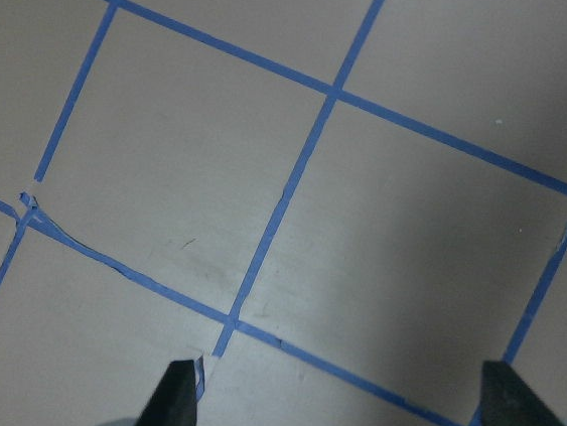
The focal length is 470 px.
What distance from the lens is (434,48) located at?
41.9 centimetres

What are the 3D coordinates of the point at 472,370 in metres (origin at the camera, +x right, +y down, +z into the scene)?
(0.171, 0.142, 0.419)

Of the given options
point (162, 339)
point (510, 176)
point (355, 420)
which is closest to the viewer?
point (510, 176)

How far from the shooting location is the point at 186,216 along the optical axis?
460 mm

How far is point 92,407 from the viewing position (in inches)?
18.86

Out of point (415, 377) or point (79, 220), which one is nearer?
point (415, 377)

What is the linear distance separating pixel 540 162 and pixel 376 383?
24.9cm

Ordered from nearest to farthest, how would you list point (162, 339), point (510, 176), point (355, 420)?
1. point (510, 176)
2. point (355, 420)
3. point (162, 339)

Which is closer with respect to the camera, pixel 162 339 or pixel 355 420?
pixel 355 420

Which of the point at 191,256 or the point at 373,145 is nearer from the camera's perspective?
the point at 373,145

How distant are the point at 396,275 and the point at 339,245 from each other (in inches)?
2.30

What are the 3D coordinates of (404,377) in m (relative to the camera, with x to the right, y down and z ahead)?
(0.111, 0.151, 0.429)

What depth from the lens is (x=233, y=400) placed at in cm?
45.5

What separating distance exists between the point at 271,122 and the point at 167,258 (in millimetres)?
167

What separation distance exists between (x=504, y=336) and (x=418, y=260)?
0.331ft

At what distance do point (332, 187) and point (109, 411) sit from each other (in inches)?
12.41

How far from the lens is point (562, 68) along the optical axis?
402 millimetres

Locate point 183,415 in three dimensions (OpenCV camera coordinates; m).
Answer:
(-0.028, 0.056, 0.132)

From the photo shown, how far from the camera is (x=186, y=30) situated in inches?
17.96

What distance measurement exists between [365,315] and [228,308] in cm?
13.1

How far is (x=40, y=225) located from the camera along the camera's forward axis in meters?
0.484

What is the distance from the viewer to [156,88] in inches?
18.20

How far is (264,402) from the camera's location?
45.1 cm
